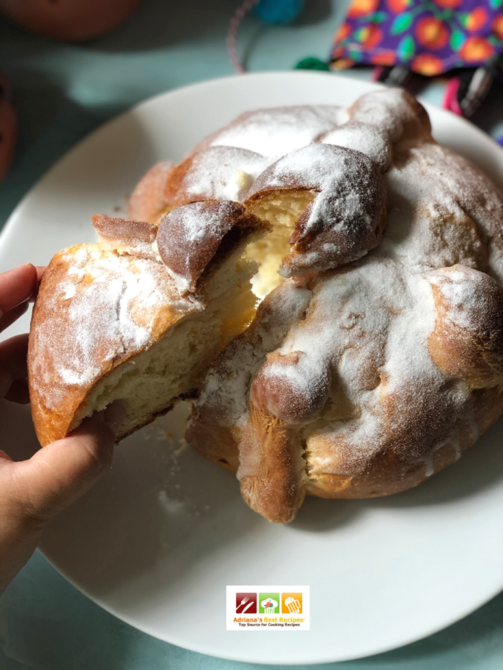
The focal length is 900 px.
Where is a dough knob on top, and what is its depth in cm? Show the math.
Position in the image: (323, 205)
Edge pixels: (253, 187), (384, 223)
Apparent span = √((384 - 253)² + (223 - 187)²) = 136 px
Real span ≈ 5.5 cm
Distance = focal length · real span / apparent span = 900 · 5.5 / 136 = 36.4 cm
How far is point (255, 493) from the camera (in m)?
0.397
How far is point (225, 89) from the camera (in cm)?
50.0
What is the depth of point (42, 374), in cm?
37.2
